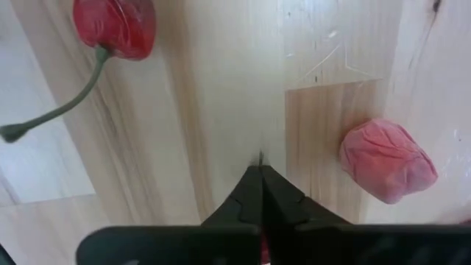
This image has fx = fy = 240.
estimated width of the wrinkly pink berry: 0.03 m.
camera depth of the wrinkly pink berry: 0.08 m.
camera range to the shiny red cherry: 0.06 m.
